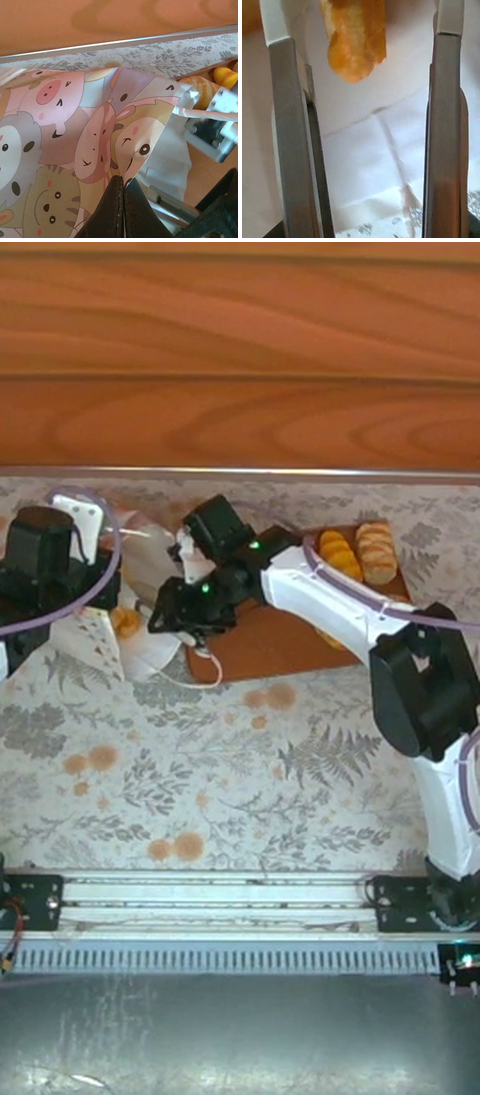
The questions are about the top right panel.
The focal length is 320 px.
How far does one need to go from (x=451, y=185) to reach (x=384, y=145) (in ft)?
0.446

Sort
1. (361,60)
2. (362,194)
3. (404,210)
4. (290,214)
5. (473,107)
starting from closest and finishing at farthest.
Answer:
(290,214) → (361,60) → (473,107) → (404,210) → (362,194)

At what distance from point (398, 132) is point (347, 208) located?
0.080 meters

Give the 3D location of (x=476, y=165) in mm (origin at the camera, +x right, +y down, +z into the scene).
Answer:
(63, 25, 172)

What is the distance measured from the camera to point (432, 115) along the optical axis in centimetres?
7.7

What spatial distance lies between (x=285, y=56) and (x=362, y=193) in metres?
0.162

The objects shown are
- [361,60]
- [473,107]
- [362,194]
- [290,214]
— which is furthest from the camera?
[362,194]

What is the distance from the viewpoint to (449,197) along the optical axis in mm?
72

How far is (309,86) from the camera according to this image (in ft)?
0.286

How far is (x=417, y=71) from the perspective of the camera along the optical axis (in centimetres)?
18.2

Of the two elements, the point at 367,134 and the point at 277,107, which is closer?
the point at 277,107

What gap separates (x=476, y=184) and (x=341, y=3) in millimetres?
118

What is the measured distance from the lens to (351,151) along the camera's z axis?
0.227 m

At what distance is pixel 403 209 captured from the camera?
208mm

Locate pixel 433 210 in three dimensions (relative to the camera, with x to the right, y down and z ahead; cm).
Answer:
(1.6, 2.0, 7.1)

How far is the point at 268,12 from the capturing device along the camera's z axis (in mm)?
86

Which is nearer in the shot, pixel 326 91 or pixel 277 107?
pixel 277 107

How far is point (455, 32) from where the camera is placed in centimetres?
8.2

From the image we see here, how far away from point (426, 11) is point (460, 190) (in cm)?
12.3

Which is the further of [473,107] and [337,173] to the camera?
[337,173]

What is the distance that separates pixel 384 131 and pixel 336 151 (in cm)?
4.8

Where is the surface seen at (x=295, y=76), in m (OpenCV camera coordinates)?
(-0.017, -0.011, 0.081)

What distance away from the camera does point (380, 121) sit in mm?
206
